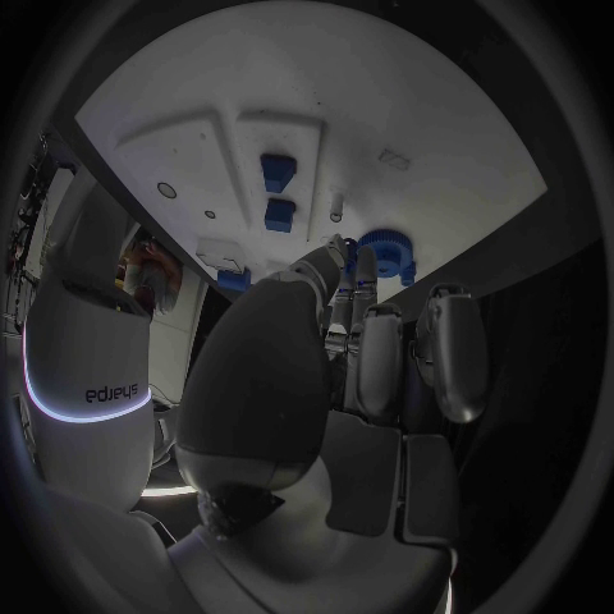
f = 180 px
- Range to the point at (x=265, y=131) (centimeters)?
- The distance from the camera to the point at (x=265, y=131) is 8.2 centimeters.
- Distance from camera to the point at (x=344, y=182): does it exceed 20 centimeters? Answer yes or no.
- no
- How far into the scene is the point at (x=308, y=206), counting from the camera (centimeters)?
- The depth of the point at (x=308, y=206) is 13.8 centimeters.
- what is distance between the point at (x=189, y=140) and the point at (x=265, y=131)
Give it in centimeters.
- The Euclidean distance from the point at (x=189, y=140) to the point at (x=265, y=131) measures 5.6 centimeters.
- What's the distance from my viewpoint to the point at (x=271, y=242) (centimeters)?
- In this image, the depth of the point at (x=271, y=242) is roughly 20.6 centimeters.
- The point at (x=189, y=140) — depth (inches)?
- The point at (x=189, y=140) sits 3.2 inches from the camera.
